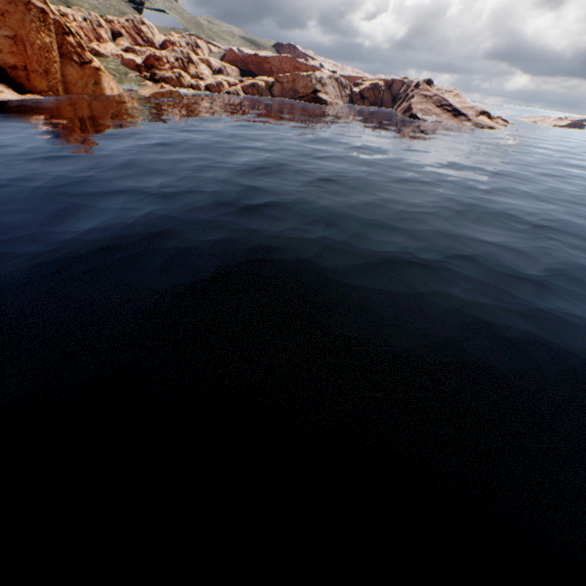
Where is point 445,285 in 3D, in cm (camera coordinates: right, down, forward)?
(863, -44, 1658)

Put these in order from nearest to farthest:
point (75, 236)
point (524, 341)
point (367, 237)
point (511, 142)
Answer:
1. point (524, 341)
2. point (75, 236)
3. point (367, 237)
4. point (511, 142)

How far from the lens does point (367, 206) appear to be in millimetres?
25344

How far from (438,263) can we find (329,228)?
754 cm

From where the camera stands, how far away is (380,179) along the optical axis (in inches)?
1277

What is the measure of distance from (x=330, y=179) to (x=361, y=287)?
732 inches

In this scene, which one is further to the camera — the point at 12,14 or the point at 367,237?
the point at 12,14

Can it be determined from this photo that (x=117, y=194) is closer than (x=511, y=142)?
Yes

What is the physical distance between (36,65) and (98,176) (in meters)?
47.9

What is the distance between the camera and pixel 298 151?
38.9 metres

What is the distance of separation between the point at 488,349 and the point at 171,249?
16.5 metres

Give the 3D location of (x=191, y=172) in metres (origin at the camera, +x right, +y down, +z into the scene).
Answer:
(-9.47, -11.28, 27.44)

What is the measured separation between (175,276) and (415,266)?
1375 cm

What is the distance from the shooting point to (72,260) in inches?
578

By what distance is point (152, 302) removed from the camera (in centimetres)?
1289

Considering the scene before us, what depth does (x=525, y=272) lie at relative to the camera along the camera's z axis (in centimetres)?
1878

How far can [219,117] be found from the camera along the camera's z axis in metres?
53.7

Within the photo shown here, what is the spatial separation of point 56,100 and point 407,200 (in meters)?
60.9

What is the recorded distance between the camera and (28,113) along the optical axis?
39.9 metres

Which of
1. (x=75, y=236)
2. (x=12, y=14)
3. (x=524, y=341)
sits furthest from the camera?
(x=12, y=14)

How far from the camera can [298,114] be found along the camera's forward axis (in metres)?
69.1

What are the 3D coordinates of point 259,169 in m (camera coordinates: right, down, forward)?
(-3.48, -12.81, 30.48)

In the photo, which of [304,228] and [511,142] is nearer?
[304,228]
